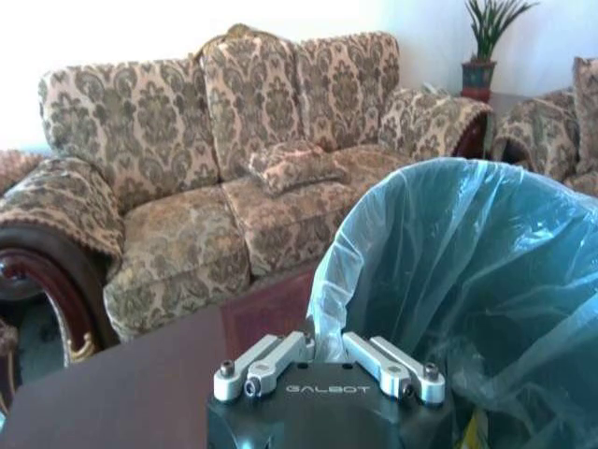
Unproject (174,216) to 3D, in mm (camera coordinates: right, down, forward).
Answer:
(-586, -36, 1389)

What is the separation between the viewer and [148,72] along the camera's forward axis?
1509 millimetres

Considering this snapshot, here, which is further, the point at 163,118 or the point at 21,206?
the point at 163,118

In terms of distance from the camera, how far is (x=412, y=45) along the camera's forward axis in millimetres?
2407

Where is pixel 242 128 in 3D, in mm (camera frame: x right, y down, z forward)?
(-336, -413, 1707)

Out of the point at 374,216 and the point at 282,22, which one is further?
the point at 282,22

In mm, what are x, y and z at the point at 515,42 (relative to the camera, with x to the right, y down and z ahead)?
(1914, -1240, 2712)

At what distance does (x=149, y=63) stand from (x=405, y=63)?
73.38 inches

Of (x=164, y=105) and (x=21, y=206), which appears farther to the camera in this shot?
(x=164, y=105)

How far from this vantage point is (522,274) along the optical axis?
0.266 meters

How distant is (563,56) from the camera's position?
8.107ft

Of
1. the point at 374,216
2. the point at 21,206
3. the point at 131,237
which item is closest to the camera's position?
the point at 374,216

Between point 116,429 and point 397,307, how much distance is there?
595 mm

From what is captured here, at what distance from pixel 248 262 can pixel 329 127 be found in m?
0.941

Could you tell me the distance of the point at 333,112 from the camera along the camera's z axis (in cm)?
189.2

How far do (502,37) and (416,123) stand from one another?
1.689m

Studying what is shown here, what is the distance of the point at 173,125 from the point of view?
157.4 centimetres

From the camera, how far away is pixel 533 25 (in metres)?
2.590

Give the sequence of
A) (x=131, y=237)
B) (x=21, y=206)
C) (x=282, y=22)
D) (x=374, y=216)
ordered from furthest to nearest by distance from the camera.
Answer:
(x=282, y=22) > (x=131, y=237) > (x=21, y=206) > (x=374, y=216)

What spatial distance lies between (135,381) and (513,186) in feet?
2.473

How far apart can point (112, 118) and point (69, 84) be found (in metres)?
0.191

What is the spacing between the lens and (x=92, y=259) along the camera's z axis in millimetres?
1088

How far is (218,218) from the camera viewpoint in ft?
4.418
